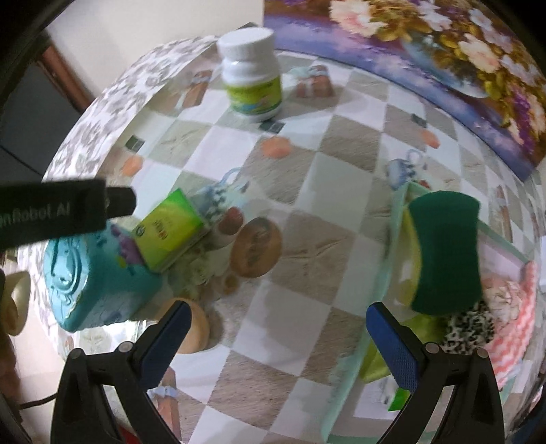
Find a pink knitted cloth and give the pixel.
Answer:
[515,324]

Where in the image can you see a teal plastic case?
(92,277)

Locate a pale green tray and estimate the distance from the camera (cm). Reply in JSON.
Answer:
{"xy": [383, 290], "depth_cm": 13.9}

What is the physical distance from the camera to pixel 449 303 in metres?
0.12

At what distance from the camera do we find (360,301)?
0.16 metres

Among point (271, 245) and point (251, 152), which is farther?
point (251, 152)

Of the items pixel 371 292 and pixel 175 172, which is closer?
pixel 371 292

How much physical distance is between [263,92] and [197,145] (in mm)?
95

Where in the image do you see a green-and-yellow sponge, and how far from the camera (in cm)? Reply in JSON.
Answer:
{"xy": [444, 253], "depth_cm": 12.5}

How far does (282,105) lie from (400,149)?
15.2 centimetres

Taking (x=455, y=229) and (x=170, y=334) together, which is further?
(x=455, y=229)

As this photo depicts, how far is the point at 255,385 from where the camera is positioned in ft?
0.49

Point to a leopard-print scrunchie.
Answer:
[469,330]

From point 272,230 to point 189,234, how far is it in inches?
2.76

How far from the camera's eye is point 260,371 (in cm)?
15.3

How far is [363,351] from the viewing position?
137 millimetres

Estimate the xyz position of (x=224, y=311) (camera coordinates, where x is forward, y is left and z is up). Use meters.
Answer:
(0.167, 0.044, -0.060)

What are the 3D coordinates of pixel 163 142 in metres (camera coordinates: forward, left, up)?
(0.213, 0.141, 0.122)

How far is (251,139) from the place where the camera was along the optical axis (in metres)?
0.21

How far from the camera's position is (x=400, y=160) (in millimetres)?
194

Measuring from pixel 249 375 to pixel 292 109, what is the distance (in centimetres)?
28.3

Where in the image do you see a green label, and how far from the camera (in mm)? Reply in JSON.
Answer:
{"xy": [255, 97], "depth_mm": 172}

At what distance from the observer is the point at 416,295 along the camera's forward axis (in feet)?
0.43
